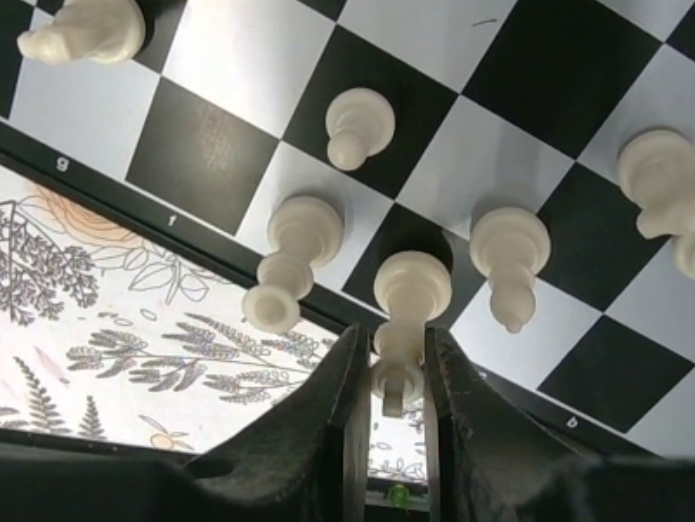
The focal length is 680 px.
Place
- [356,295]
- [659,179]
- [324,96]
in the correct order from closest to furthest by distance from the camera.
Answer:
[659,179] → [324,96] → [356,295]

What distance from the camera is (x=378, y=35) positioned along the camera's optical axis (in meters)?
0.149

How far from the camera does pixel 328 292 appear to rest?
0.187 m

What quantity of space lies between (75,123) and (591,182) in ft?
0.420

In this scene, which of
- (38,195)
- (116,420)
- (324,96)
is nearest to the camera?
(324,96)

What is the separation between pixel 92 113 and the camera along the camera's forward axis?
0.172m

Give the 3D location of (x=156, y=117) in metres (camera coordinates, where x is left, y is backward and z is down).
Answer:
(0.046, -0.170, -0.035)

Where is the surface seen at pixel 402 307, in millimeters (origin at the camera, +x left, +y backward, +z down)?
(-13, -163, 11)

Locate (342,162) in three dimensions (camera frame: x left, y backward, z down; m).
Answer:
(0.001, -0.141, -0.020)

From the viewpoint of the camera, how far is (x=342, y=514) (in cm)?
8.2

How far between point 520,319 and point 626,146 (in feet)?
0.157

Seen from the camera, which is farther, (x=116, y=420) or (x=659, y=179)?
(x=116, y=420)

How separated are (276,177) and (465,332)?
0.066m

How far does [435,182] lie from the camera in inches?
6.48

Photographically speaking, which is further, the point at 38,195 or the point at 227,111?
the point at 38,195

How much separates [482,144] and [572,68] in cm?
2.6

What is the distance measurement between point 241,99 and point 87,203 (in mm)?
54

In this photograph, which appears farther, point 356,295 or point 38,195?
point 38,195

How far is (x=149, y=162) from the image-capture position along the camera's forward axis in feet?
0.578

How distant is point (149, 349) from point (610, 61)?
16.9cm

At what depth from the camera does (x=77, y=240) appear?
0.703 ft

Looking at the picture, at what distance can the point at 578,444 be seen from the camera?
0.199 meters

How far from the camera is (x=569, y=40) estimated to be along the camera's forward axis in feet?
0.466
